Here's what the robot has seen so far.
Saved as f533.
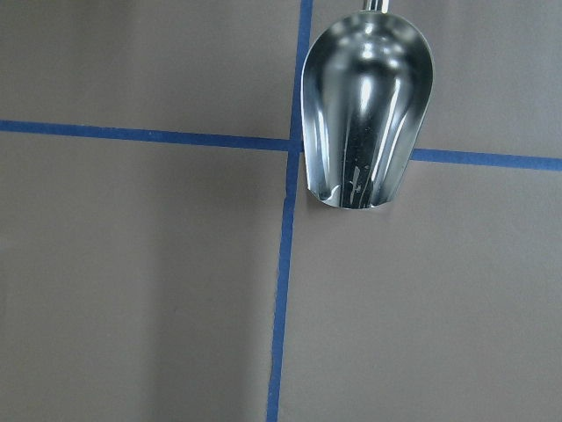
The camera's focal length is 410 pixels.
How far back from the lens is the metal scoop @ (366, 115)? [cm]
31.2
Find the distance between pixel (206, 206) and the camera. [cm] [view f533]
35.4
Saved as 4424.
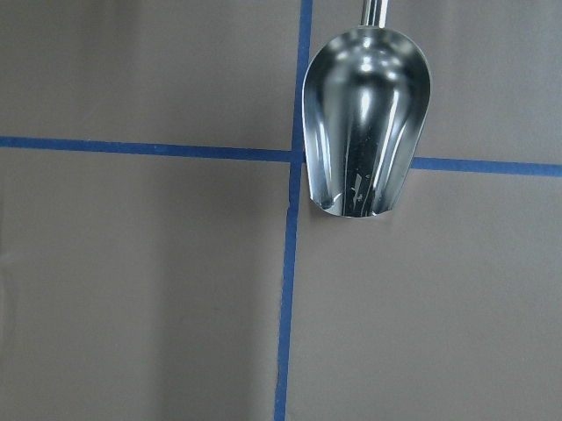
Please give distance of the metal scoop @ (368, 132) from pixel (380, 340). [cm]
17.9
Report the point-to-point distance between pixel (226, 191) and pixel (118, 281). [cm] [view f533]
12.5
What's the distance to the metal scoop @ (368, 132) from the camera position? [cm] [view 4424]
32.1
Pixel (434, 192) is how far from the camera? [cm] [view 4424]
34.6
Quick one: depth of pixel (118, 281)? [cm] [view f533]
36.1
